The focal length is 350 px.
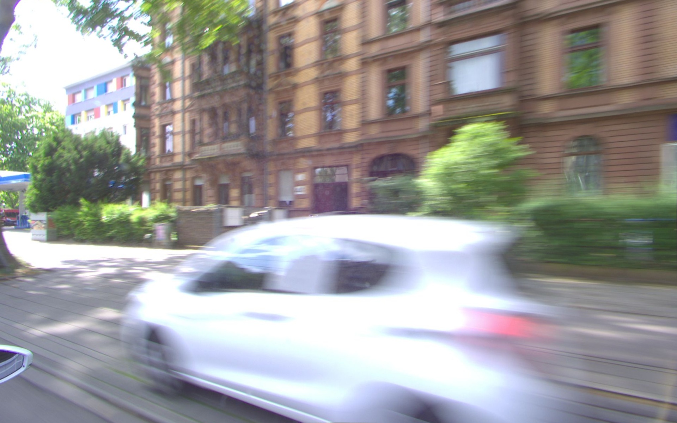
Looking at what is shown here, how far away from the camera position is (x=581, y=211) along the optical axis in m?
7.58

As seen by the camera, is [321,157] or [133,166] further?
[133,166]

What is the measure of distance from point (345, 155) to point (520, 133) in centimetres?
766

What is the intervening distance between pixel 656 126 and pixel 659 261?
23.4ft

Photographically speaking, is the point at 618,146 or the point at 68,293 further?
the point at 618,146

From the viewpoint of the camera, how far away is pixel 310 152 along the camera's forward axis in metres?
17.8

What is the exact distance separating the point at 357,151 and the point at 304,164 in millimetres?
3245

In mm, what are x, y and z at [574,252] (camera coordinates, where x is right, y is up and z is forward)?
(5132, -717, 7537)

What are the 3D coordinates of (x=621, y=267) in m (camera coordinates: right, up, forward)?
(5.86, -0.99, 7.18)

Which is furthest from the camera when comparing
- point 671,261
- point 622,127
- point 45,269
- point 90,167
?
point 90,167

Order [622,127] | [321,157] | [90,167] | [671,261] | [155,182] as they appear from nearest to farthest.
1. [671,261]
2. [622,127]
3. [321,157]
4. [90,167]
5. [155,182]

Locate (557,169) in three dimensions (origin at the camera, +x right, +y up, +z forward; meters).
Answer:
(8.07, 1.74, 12.77)

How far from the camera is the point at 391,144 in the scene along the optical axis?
15.8 metres

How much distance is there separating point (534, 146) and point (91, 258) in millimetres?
15863

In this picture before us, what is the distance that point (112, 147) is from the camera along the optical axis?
20.2 m

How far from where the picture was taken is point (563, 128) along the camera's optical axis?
1270cm

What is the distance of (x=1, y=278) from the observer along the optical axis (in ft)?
25.9

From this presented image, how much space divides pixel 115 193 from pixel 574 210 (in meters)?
21.5

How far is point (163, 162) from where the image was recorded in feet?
79.0

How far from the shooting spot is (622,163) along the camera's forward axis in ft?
38.9

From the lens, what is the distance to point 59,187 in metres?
19.2

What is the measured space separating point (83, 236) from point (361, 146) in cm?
1515
